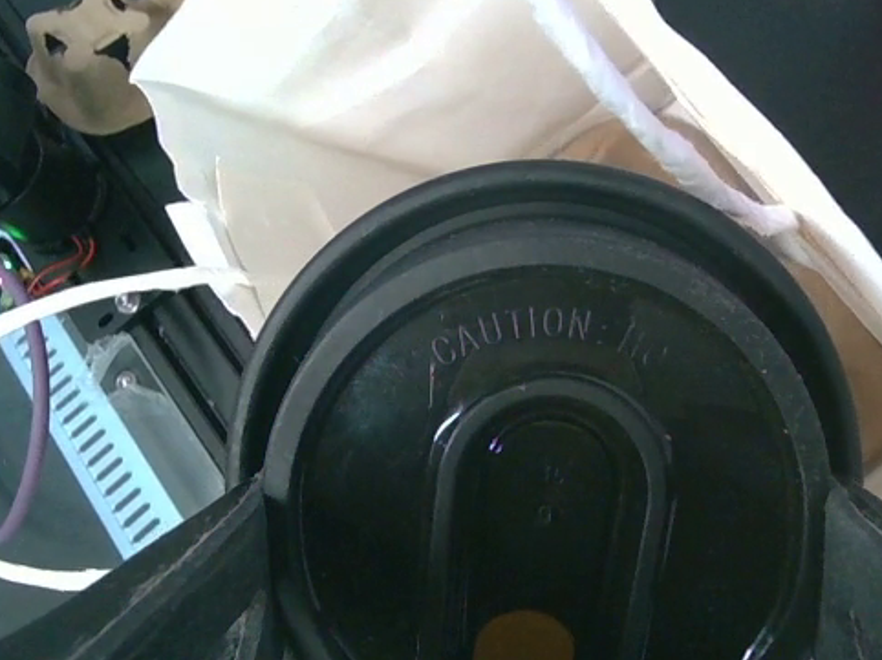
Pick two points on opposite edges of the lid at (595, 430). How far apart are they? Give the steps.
Real size ≈ 8.5 cm
Opposite edges: (236, 430), (855, 430)
Apparent size = 855 - 236 = 619 px
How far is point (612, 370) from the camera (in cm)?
8.9
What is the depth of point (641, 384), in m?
0.09
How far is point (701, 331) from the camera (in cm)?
8.9
